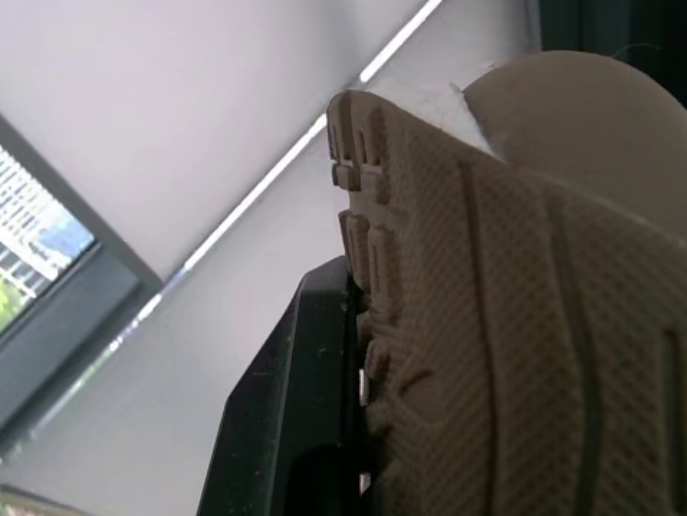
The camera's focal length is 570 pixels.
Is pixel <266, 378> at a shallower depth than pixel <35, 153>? Yes.
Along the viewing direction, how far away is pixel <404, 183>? 6.5cm.
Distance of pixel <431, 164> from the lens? 6.1cm.
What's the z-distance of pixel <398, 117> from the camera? 6.6cm.
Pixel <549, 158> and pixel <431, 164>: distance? 1.6cm.
